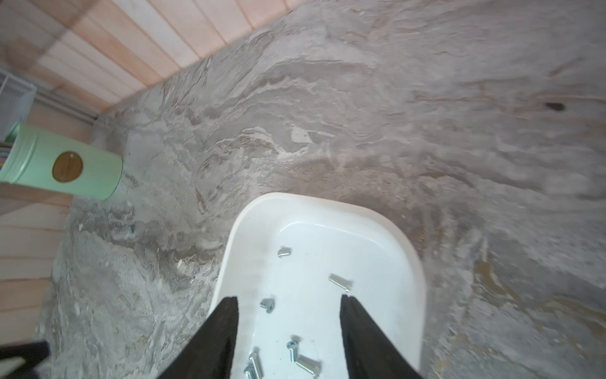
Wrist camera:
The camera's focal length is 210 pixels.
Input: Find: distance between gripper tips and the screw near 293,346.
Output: I estimate 0.16 meters.
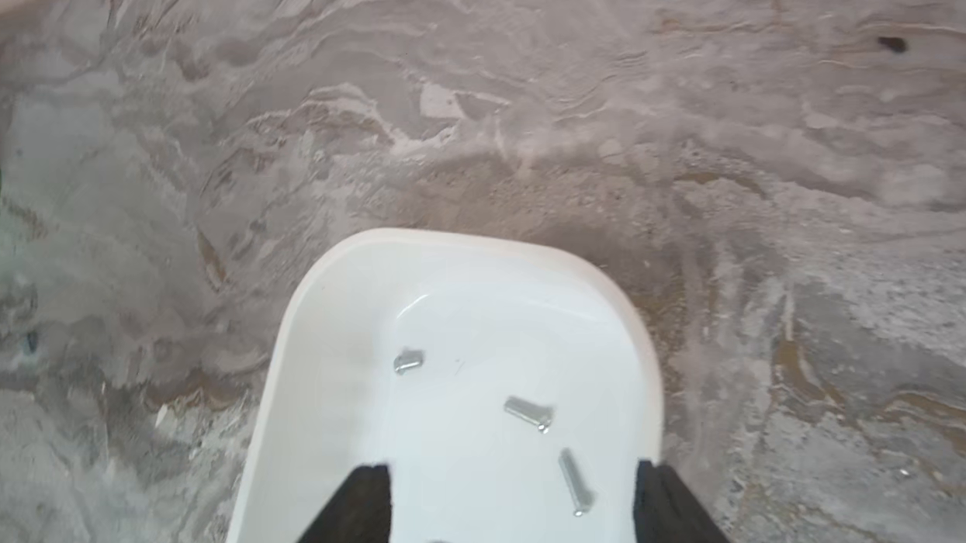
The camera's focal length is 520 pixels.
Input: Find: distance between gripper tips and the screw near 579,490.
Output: I estimate 0.16 meters.
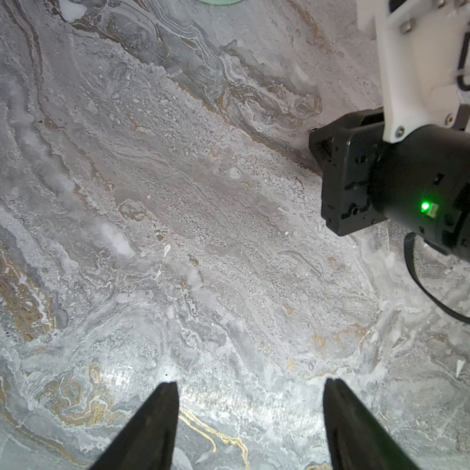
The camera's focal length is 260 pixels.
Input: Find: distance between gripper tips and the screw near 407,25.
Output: I estimate 0.17 meters.
